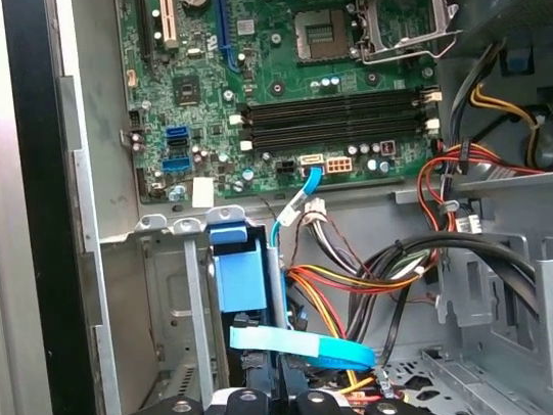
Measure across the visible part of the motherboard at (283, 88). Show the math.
Physical size ≈ 24.3 cm
Endpoints: (126, 88), (435, 88)
Apparent size = 435 - 126 = 309 px
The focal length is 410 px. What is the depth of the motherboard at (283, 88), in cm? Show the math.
Depth = focal length * physical size / apparent size = 410 * 24.3 / 309 = 32.2 cm
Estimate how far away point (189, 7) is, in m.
0.32
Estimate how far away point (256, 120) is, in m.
0.32
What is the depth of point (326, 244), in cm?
30.8
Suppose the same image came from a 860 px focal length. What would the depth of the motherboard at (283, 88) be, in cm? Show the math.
Depth = focal length * physical size / apparent size = 860 * 24.3 / 309 = 67.6 cm
